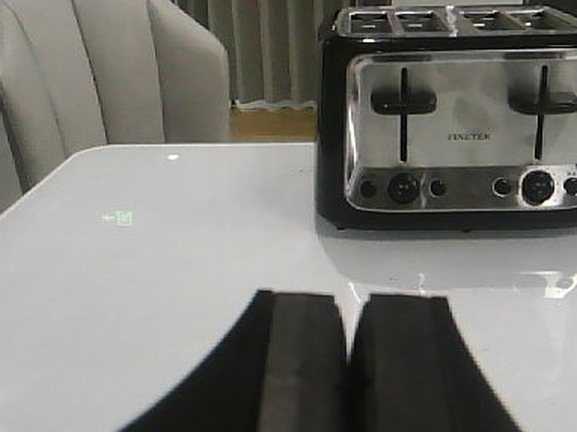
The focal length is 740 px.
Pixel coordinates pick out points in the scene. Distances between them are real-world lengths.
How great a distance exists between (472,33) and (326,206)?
19.4 centimetres

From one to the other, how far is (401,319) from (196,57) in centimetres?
154.6

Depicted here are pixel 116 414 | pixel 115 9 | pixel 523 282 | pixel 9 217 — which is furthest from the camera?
pixel 115 9

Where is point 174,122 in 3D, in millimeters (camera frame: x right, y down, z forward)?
(-251, -206, 1647)

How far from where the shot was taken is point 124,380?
1.539ft

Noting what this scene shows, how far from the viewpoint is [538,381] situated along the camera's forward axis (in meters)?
0.439

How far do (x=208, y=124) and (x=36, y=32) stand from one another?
386 mm

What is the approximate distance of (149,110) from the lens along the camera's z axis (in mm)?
1618

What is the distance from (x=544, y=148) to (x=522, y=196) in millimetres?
45

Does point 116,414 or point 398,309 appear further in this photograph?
point 116,414

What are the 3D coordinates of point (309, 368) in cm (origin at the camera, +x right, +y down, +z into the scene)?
(0.3, 2.0, 9.7)

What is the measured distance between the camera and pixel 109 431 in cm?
42.5

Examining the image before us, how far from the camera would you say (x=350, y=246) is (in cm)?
63.6

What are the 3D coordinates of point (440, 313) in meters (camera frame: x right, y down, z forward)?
(0.023, 0.015, 0.109)

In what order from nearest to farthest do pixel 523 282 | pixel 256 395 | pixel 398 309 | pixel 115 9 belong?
pixel 256 395 < pixel 398 309 < pixel 523 282 < pixel 115 9

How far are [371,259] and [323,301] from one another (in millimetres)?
498

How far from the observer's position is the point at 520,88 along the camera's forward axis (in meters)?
0.589

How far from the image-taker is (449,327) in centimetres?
10.5

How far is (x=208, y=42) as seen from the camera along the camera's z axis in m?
1.606

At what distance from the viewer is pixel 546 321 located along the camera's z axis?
502mm

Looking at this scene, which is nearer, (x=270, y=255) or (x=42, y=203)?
(x=270, y=255)

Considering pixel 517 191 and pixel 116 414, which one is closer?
pixel 116 414

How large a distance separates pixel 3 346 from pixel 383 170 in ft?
1.041
